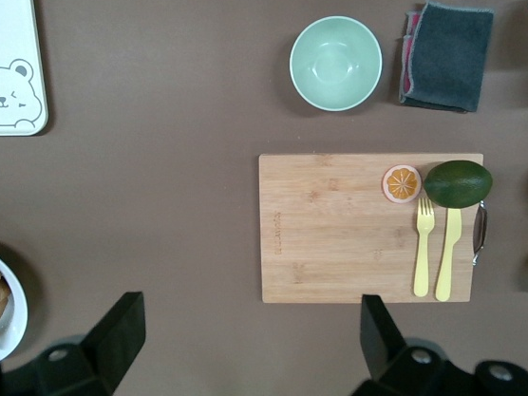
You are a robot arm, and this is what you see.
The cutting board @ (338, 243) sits 421 millimetres from the gripper's fingertips.
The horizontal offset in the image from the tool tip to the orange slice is 195 millimetres right.
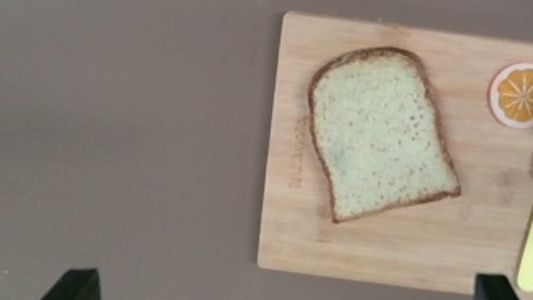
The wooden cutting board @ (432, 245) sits 445 millimetres from the gripper's fingertips.
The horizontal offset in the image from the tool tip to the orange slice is 175 millimetres right.
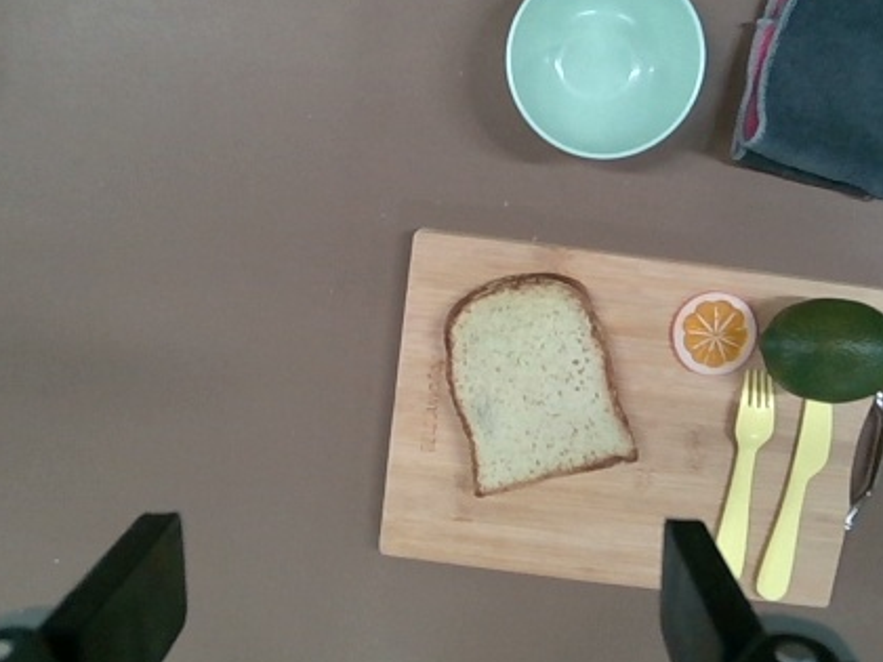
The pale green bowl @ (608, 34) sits 428 millimetres from the gripper's fingertips.
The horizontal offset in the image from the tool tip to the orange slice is 172 millimetres right.
